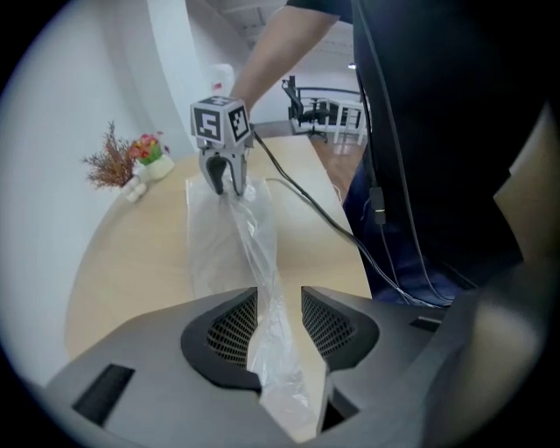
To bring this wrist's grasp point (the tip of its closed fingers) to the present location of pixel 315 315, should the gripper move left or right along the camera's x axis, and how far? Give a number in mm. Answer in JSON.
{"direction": "right", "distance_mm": 21}

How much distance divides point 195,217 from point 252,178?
0.566 feet

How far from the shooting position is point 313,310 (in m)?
0.092

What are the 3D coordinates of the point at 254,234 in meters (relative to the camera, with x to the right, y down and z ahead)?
(-0.043, 0.025, 0.232)

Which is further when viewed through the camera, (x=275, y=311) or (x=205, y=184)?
(x=205, y=184)

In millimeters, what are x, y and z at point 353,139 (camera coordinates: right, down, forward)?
(1652, -1785, 2405)

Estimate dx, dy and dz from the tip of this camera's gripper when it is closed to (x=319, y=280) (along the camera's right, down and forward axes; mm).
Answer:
(51, 31, 64)

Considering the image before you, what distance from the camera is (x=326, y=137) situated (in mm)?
2408

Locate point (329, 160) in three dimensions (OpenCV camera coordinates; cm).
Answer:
(80.4, -95.4, 191.0)

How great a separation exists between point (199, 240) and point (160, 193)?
315 millimetres

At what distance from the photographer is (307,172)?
333mm

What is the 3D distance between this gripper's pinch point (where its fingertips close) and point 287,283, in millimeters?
77

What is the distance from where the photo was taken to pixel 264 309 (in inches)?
6.24

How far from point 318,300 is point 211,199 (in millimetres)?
312

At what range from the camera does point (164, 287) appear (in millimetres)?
180

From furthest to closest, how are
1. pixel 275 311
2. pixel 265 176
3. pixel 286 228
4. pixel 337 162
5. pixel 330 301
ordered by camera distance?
pixel 337 162, pixel 265 176, pixel 286 228, pixel 275 311, pixel 330 301

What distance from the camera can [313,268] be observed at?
187 millimetres

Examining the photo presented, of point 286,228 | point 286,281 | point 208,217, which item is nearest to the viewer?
point 286,281

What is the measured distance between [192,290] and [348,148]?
9.443 feet

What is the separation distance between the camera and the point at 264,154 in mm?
419

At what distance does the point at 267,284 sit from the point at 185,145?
1.132 meters

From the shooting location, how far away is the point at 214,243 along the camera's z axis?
8.96 inches

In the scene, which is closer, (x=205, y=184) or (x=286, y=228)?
(x=286, y=228)

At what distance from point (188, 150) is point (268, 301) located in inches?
45.44

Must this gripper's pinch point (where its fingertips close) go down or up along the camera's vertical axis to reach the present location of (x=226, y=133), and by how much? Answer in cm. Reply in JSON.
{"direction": "up", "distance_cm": 18.8}

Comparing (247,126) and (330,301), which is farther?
(247,126)

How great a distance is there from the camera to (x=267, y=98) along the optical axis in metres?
2.920
